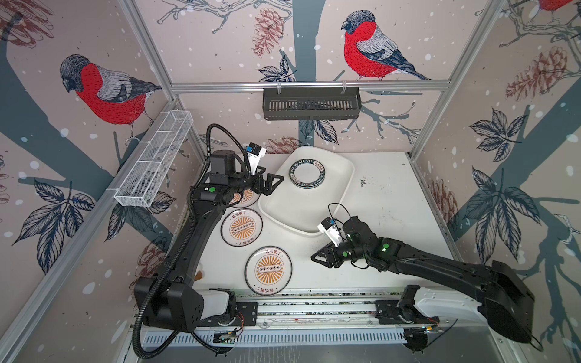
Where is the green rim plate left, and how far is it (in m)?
(304, 173), 1.122 m
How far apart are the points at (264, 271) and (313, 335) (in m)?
0.263
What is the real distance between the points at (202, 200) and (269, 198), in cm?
50.5
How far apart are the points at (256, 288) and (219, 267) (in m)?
0.168
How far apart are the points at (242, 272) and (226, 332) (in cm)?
18.7
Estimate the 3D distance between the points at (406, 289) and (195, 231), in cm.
65.1
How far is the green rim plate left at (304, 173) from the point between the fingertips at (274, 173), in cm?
38.5
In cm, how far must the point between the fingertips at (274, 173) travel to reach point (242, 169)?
10.9
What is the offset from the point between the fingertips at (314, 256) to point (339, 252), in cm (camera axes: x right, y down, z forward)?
7.0, -3.9, -7.5
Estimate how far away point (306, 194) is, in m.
1.068
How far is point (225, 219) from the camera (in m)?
0.971
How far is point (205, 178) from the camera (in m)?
0.587
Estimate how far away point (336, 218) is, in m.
0.714
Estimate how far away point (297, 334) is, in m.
0.717
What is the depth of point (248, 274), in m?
0.829
